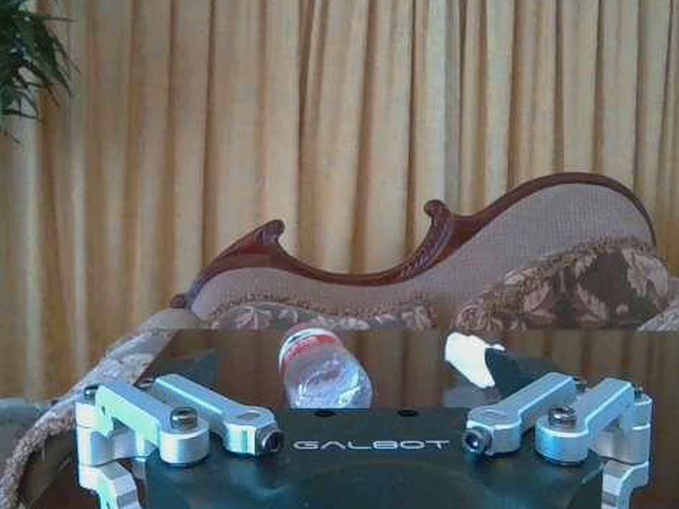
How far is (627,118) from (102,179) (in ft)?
7.692

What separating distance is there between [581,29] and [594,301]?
1435mm

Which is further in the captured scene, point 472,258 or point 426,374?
point 472,258

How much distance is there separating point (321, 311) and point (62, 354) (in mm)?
1336

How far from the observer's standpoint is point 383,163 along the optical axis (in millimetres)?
2484

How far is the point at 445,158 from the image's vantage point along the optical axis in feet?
8.066

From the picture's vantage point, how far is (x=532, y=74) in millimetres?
2544

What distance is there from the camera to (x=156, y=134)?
2.378 m

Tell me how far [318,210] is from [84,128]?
3.466ft

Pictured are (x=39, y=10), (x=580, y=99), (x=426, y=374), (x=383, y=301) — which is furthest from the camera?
(x=580, y=99)

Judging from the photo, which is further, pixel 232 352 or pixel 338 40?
pixel 338 40

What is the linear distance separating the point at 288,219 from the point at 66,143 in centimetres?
99.3

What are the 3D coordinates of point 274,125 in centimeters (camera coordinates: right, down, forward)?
(-28.1, -55.6, 241.9)

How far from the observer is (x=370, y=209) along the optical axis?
2.516 metres

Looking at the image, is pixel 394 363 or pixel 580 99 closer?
pixel 394 363

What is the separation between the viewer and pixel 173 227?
2449mm

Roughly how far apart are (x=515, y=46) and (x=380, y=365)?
2290 mm

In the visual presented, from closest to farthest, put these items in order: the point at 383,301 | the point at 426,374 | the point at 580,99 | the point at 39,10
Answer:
the point at 426,374 < the point at 383,301 < the point at 39,10 < the point at 580,99

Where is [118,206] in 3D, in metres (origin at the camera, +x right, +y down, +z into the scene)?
(-0.947, -0.208, 2.401)

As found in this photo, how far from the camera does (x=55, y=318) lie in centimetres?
240.9

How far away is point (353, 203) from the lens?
2483 mm

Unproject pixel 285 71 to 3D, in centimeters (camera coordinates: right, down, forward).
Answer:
(-23.0, -78.5, 238.6)

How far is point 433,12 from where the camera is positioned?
94.63 inches
